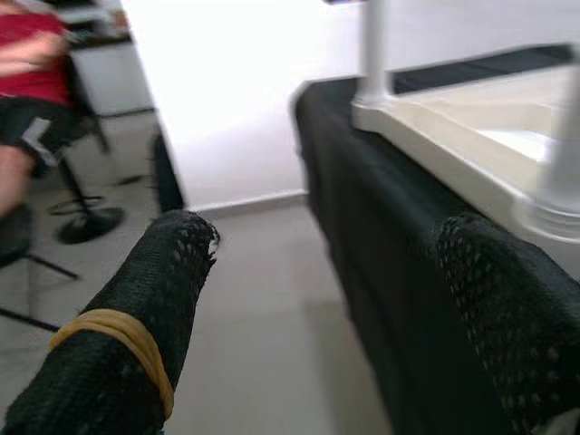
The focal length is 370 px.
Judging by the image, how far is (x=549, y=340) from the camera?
2.45 inches

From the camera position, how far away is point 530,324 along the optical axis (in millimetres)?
66

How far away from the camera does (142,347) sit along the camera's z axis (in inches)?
2.35

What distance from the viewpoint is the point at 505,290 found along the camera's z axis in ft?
0.238

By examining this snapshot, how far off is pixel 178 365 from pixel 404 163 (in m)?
0.403

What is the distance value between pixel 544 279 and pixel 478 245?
0.053 feet

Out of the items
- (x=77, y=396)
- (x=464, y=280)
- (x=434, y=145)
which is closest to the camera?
(x=77, y=396)

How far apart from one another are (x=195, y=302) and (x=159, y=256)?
0.045 ft

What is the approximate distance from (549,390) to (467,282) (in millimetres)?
26

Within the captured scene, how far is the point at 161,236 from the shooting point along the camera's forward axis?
0.079 m

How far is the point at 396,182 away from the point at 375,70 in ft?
0.732

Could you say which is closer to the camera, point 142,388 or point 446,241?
point 142,388

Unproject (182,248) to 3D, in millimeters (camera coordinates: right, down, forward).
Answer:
(-23, 8, 79)

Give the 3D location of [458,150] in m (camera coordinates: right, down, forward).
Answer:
(0.158, -0.055, 0.345)

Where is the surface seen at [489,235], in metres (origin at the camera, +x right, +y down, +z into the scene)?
(0.045, 0.006, 0.083)

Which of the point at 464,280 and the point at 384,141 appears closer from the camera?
the point at 464,280

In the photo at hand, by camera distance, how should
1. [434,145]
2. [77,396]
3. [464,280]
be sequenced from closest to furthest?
[77,396], [464,280], [434,145]

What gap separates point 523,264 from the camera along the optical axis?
0.072 metres

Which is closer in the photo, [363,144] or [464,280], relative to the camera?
[464,280]

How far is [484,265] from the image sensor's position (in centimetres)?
7.9

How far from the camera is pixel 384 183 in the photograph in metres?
0.397

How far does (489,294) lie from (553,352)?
0.016 meters

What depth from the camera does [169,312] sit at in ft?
0.219
